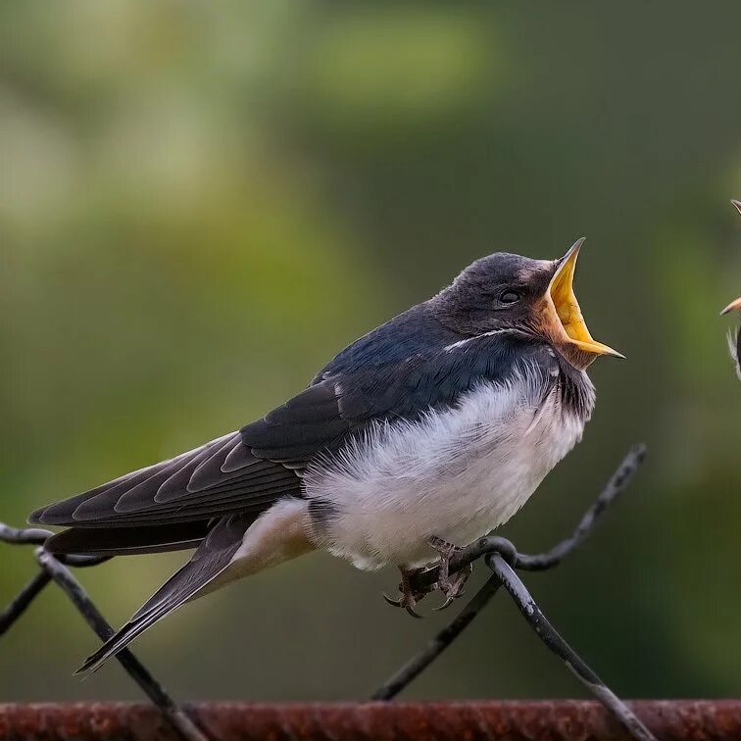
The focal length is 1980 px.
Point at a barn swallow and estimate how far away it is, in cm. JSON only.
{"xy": [369, 446], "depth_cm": 45.6}
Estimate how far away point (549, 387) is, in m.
0.464
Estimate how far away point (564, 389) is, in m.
0.467
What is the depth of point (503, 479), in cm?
45.3
